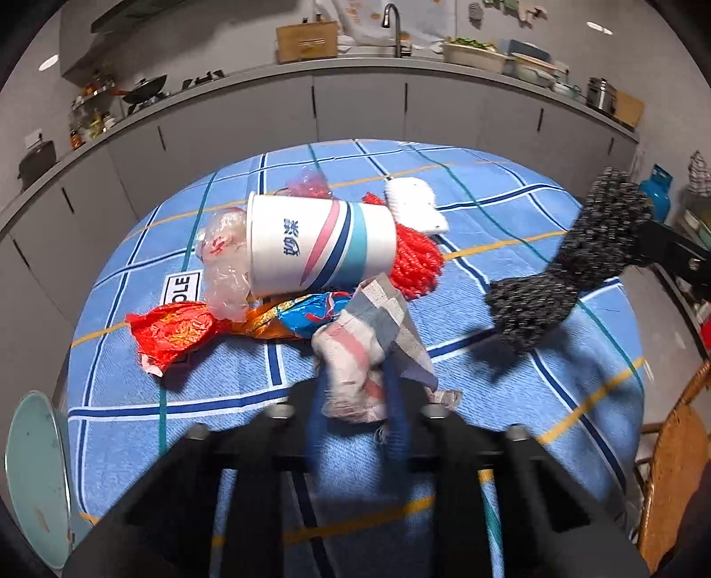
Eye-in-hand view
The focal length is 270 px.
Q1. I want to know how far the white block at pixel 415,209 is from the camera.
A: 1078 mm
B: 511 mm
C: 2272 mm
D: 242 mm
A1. D

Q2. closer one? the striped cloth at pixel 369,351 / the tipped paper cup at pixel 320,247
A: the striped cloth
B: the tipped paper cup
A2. A

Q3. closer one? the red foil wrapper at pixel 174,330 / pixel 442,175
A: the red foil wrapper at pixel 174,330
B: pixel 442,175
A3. A

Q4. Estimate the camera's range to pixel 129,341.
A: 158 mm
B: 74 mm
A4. A

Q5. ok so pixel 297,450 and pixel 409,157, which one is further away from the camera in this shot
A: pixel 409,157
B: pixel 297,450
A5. A

